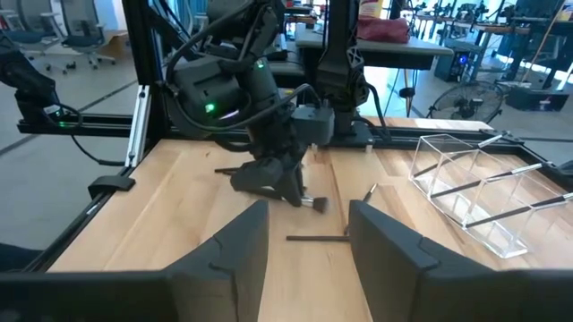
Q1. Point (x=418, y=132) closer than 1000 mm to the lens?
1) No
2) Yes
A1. 2)

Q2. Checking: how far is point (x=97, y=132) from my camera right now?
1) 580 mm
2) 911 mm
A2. 1)

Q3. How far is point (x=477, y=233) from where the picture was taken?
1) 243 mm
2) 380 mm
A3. 2)

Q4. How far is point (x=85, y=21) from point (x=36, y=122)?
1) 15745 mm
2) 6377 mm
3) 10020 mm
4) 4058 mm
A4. 4)

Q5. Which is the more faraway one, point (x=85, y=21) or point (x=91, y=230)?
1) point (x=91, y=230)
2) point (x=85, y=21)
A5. 2)

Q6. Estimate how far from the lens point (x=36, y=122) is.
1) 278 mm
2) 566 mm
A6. 2)

